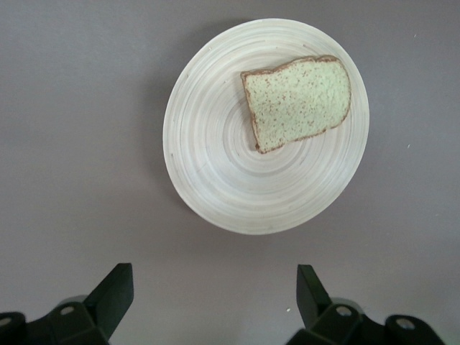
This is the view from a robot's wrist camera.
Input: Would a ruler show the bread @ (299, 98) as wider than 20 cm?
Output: No
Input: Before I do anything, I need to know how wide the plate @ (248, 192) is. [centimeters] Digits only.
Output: 29.7
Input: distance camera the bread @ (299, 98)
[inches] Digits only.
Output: 15.1
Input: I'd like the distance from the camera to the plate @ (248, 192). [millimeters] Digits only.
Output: 438
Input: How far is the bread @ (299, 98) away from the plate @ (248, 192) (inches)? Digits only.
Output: 6.2
